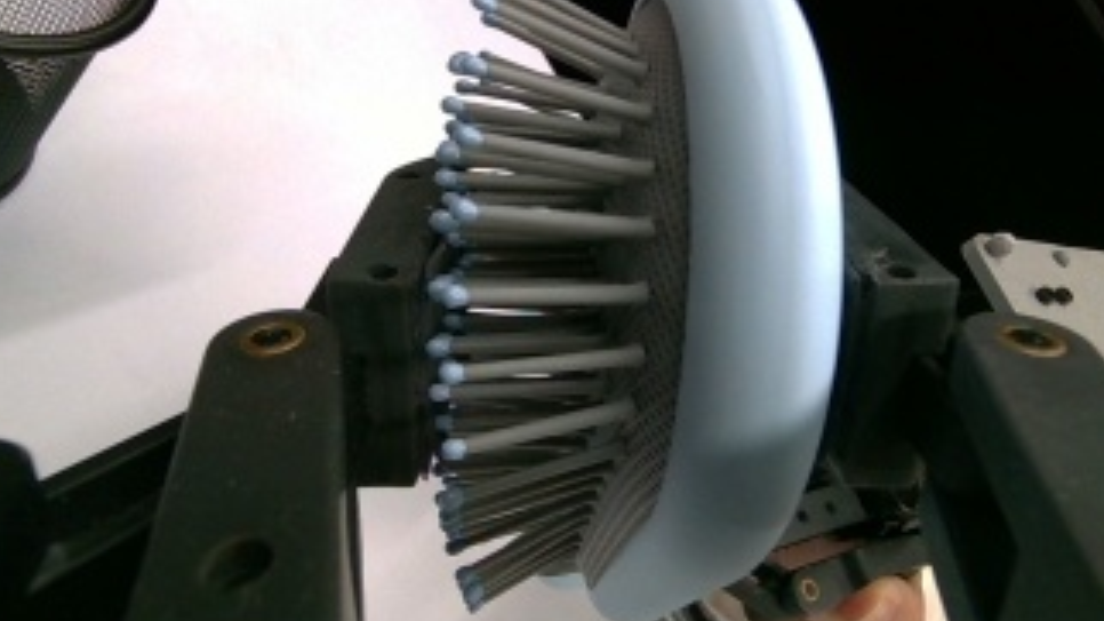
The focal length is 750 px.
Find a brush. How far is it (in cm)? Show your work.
Position in the image: (636, 283)
Edges: (430, 283), (838, 283)
Size in the image = 838 - 430 = 408 px
True size ≈ 4.4 cm
Distance from the camera = focal length · true size / size in the image = 750 · 4.4 / 408 = 8.1 cm
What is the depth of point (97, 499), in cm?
6.8
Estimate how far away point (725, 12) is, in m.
0.084
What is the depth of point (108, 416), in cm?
24.1
